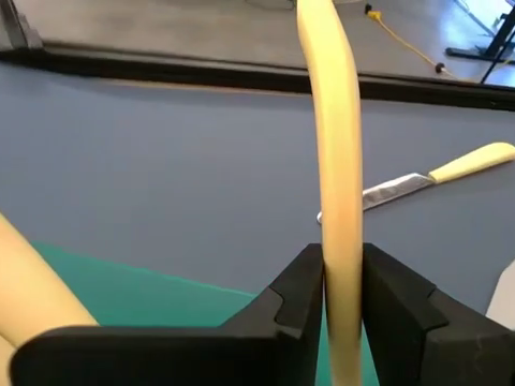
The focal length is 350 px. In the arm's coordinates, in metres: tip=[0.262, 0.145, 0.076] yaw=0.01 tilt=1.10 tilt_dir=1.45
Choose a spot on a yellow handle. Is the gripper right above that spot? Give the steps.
Yellow handle: pixel (497, 153)
Going straight down, the gripper lands at: (338, 257)
Gap right in the image: about 0.180 m
Gap up in the image: about 0.175 m
Image right, in the arm's axes = (cos(yaw), sin(yaw)) = (cos(0.01), sin(0.01)) = (1.000, 0.010)
Image up, in the arm's axes = (-sin(yaw), cos(yaw)) = (-0.010, 1.000)
Move = gap right * image right + gap up * image up = 0.180 * (1.000, 0.010) + 0.175 * (-0.010, 1.000) = (0.178, 0.177) m
Goal = tip + move = (0.262, 0.145) + (0.178, 0.177) = (0.440, 0.322) m
Distance to move = sqrt(0.178^2 + 0.177^2) = 0.251 m
Lined up (within 0.02 m)? 0.251 >= 0.02, so no
